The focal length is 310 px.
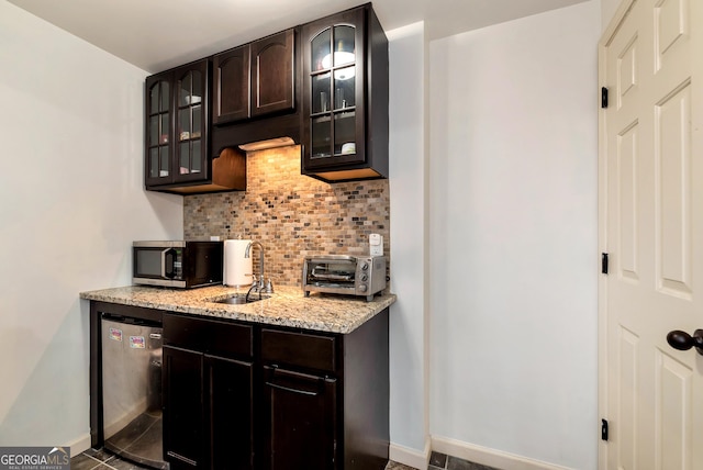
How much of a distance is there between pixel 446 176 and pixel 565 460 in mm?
1672

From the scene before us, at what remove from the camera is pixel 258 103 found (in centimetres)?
190

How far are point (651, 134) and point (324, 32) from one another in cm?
158

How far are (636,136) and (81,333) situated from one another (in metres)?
3.12

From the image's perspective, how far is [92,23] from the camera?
5.99ft

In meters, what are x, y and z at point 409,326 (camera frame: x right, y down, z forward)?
(0.33, 0.53, 1.80)

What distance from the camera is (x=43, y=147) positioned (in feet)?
5.90

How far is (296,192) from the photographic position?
223cm

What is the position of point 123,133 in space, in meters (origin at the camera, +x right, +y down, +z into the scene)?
(-1.63, -0.73, 2.22)

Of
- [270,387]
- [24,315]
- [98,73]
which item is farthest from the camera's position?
[98,73]

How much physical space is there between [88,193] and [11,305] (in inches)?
29.2

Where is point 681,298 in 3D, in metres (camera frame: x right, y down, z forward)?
(1.06, 0.20, 1.00)

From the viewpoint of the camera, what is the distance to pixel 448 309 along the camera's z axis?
189 cm

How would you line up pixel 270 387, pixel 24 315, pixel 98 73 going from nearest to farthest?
1. pixel 270 387
2. pixel 24 315
3. pixel 98 73

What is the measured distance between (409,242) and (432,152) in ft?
1.95

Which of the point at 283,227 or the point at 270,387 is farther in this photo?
the point at 283,227

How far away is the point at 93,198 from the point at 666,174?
2.95 meters

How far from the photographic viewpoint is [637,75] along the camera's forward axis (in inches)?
49.9

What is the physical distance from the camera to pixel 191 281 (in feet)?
6.88

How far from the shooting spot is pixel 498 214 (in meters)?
1.79

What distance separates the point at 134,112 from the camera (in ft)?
7.52

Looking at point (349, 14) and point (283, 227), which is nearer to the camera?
point (349, 14)
